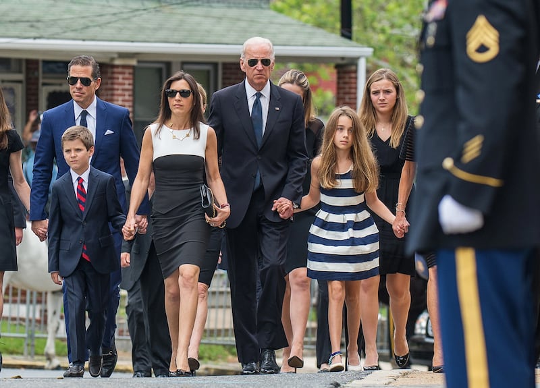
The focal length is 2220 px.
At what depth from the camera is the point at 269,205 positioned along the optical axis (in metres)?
17.6

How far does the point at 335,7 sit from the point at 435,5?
5675cm

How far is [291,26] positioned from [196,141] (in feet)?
81.7

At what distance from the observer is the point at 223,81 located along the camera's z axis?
43219 millimetres

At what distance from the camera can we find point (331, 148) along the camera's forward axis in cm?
1756

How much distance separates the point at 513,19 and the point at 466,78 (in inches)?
10.1

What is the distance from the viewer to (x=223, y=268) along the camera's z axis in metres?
19.2

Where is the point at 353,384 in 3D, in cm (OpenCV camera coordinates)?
(53, 121, 1405)

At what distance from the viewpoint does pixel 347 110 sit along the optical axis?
57.7ft

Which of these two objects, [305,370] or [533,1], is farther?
[305,370]

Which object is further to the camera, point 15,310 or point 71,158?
point 15,310

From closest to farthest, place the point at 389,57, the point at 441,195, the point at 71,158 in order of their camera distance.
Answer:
1. the point at 441,195
2. the point at 71,158
3. the point at 389,57

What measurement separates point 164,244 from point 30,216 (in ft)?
4.57

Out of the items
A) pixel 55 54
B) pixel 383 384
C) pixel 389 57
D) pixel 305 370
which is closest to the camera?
pixel 383 384

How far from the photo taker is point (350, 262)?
17.3 meters

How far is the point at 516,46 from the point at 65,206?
10101mm

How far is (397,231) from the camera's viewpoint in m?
17.3

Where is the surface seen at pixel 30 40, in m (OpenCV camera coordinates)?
(-3.83, -2.47, 35.53)

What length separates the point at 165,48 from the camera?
37187 millimetres

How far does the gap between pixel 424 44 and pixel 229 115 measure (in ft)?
31.2

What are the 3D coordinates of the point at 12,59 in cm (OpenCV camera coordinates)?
(-467, -243, 4019)

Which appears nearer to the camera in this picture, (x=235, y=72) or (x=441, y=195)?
(x=441, y=195)

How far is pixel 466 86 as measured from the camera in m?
7.59
